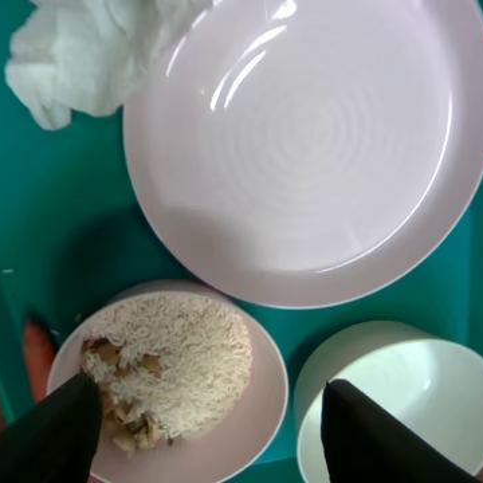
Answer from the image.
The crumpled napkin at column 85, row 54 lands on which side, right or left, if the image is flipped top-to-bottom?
Left
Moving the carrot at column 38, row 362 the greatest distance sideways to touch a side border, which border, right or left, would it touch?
Right
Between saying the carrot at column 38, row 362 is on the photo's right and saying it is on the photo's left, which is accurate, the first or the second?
The second
